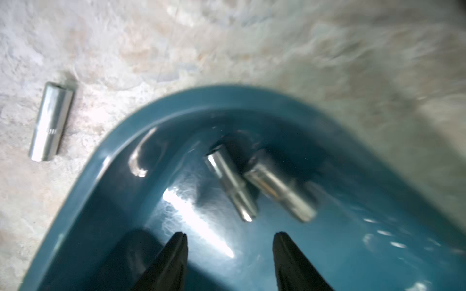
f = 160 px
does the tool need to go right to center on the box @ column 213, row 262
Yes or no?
no
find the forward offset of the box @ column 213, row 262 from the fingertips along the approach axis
~14 millimeters
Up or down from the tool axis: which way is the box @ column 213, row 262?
down
